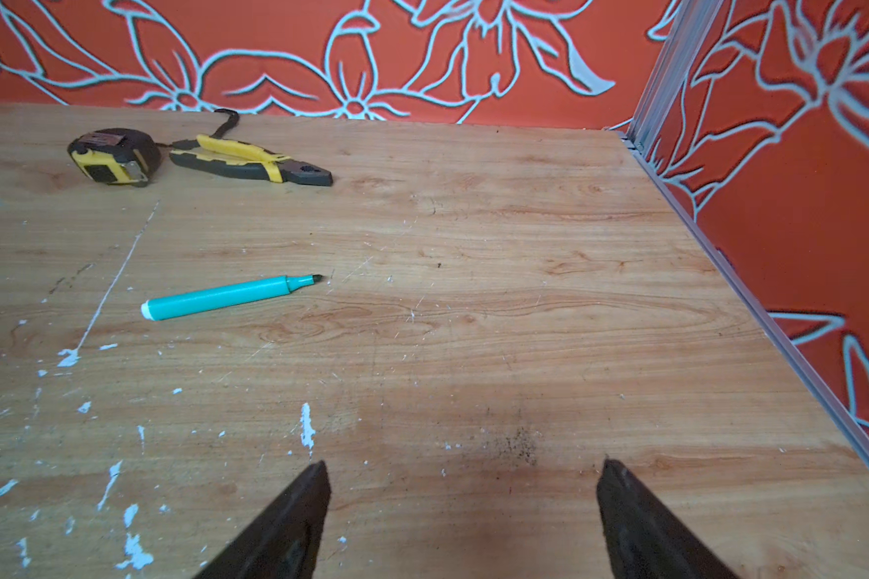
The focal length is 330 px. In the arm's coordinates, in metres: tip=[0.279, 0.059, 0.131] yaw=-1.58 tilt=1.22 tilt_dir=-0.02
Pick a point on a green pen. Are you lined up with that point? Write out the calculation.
Green pen: at (226, 296)
Where the gripper would land if it went straight down: (452, 546)
Offset right in the picture ≈ -0.177 m
Offset up in the picture ≈ 0.147 m
Picture right, in the arm's axes = (cos(yaw), sin(yaw)) = (cos(-1.58), sin(-1.58)) = (-0.009, -1.000)
Picture up, in the arm's axes = (-sin(yaw), cos(yaw)) = (1.000, -0.009)
Move = offset right × picture right + offset up × picture up = -0.177 × (-0.009, -1.000) + 0.147 × (1.000, -0.009) = (0.149, 0.176) m
Goal = tip + move = (0.279, 0.059) + (0.149, 0.176) = (0.428, 0.235) m
Distance to move = √(0.149² + 0.176²) = 0.231 m
Lined up (within 0.02 m)? 0.231 ≥ 0.02, so no
